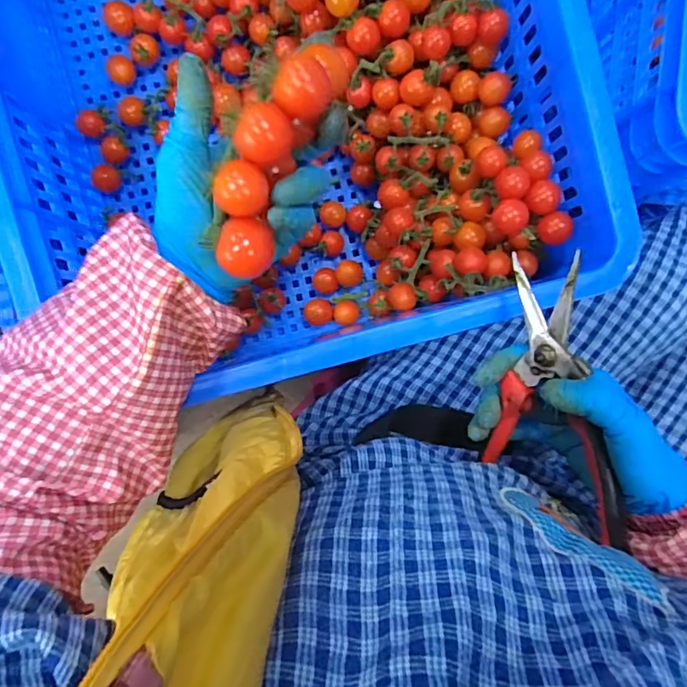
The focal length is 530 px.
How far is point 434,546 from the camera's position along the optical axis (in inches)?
8.63

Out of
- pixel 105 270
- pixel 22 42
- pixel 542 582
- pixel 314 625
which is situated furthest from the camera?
pixel 22 42

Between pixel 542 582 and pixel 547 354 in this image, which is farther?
pixel 547 354

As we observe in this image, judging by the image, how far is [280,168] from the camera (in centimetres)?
28.9

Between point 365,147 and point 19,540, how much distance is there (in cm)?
37.7

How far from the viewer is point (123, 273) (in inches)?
11.46

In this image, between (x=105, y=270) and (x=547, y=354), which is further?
(x=547, y=354)

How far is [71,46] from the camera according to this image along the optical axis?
486 mm

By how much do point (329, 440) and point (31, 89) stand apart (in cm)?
36.1

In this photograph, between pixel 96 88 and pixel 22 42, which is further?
pixel 96 88

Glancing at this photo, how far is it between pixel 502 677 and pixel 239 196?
231 mm

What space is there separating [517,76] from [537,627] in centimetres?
39.8

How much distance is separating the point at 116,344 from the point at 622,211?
326 millimetres

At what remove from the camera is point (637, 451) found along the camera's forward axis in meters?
0.283

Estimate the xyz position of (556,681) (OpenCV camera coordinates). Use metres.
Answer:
(0.073, 0.116, 0.181)

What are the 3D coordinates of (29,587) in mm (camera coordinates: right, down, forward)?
(-139, 108, 233)

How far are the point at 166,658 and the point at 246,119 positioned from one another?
0.728 feet

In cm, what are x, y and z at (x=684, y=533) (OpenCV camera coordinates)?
(18.6, 10.4, 28.7)

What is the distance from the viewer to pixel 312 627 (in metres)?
0.182

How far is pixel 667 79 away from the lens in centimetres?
36.5

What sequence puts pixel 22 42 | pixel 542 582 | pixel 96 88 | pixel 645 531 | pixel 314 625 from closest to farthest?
1. pixel 314 625
2. pixel 542 582
3. pixel 645 531
4. pixel 22 42
5. pixel 96 88

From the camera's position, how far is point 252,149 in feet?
0.845

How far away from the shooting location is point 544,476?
16.16 inches
